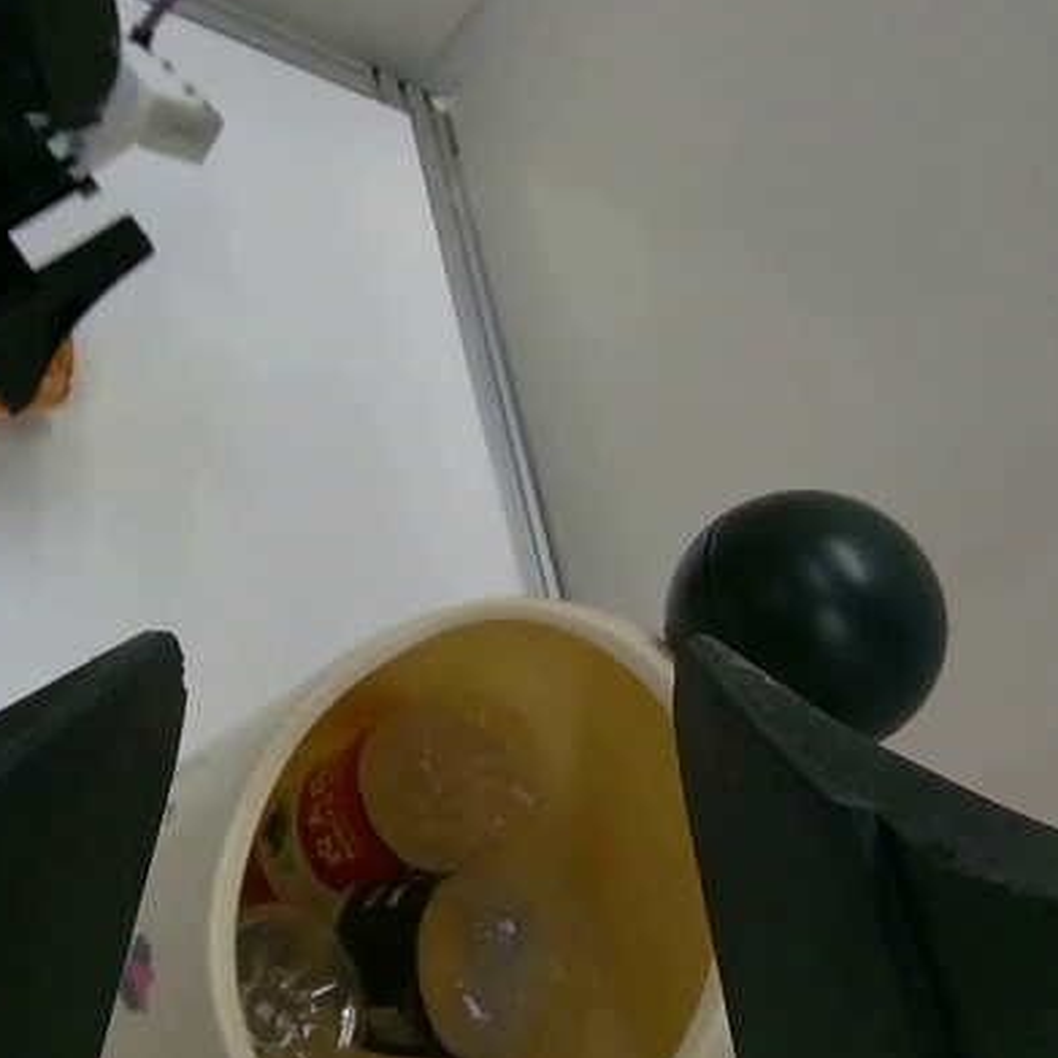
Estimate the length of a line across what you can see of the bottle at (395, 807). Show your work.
Physical span ≈ 5.2 cm
Opposite edges: (370, 730), (417, 872)
Span in pixels = √((417 − 370)² + (872 − 730)²) = 150 px
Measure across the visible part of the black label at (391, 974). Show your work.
Physical span ≈ 5.5 cm
Opposite edges: (389, 884), (394, 1054)
Span in pixels = √((394 − 389)² + (1054 − 884)²) = 170 px
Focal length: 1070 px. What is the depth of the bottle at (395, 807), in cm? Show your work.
Depth = focal length × physical span / span in pixels = 1070 × 5.2 / 150 = 37.1 cm
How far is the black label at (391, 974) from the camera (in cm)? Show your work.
Depth = focal length × physical span / span in pixels = 1070 × 5.5 / 170 = 34.6 cm
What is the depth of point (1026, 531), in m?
0.539
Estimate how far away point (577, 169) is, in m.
0.854
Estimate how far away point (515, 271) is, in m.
0.900
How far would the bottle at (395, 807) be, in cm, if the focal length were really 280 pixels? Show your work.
Depth = focal length × physical span / span in pixels = 280 × 5.2 / 150 = 9.7 cm
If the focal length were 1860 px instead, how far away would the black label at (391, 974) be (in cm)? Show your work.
Depth = focal length × physical span / span in pixels = 1860 × 5.5 / 170 = 60.2 cm
